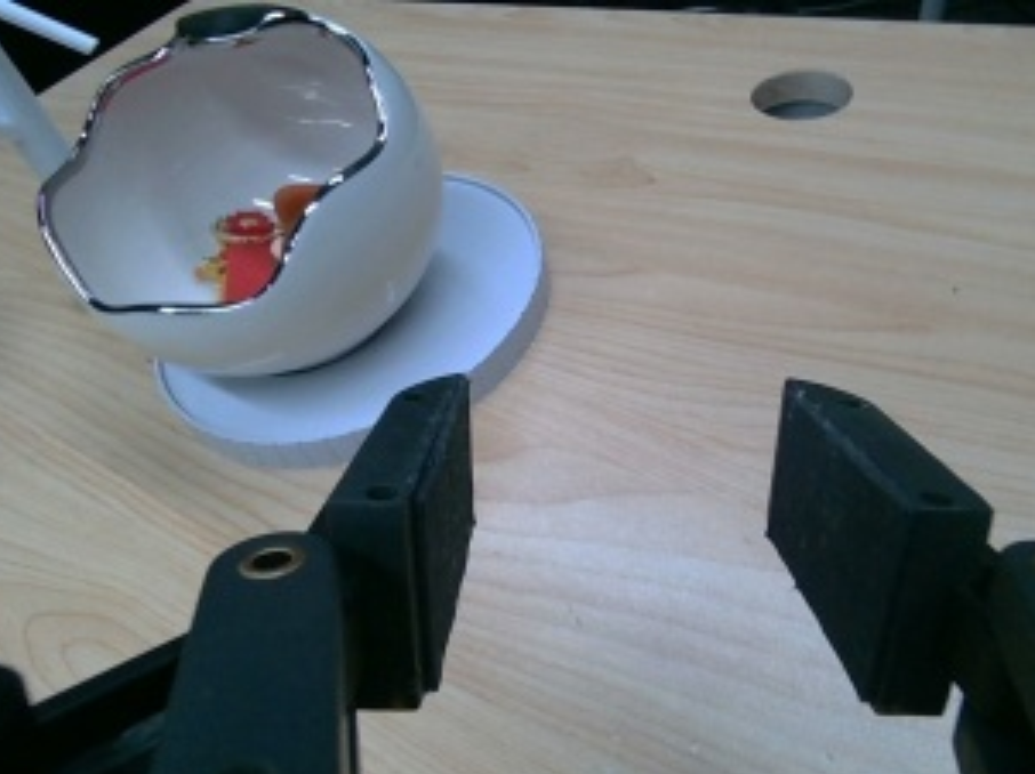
width (the bowl) (mm) = 123
viewer distance to the bowl (mm) = 318
